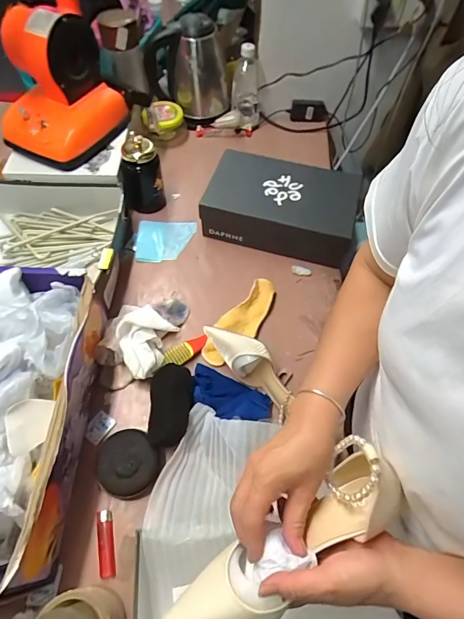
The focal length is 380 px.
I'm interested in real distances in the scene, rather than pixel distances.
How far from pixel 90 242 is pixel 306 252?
0.43 m

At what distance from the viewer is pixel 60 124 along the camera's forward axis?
2.422 feet

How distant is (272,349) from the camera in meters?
0.66

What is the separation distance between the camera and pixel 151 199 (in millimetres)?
809

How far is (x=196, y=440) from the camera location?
0.57 m

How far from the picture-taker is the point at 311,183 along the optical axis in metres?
0.76

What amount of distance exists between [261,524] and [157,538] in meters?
0.18

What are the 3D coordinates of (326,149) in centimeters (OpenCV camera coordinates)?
(25.9, -43.9, 103.0)

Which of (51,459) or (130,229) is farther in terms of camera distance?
(130,229)

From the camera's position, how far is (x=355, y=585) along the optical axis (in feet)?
0.98

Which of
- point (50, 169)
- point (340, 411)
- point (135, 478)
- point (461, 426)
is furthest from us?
point (50, 169)

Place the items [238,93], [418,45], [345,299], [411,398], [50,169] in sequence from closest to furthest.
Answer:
[411,398], [345,299], [50,169], [418,45], [238,93]

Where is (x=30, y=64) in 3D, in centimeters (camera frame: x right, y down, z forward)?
(-35.7, -43.2, 66.3)

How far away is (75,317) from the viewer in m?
0.55

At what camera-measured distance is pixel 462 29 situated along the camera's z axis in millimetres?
798

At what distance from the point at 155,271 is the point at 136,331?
0.531ft

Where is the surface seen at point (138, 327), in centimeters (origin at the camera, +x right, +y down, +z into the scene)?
(-16.0, 3.0, 63.8)

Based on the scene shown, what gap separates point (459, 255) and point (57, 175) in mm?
725

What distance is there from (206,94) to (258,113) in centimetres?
14.7

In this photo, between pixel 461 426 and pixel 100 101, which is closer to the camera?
pixel 461 426

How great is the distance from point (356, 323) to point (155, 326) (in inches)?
14.17

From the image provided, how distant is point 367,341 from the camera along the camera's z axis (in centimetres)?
41.7
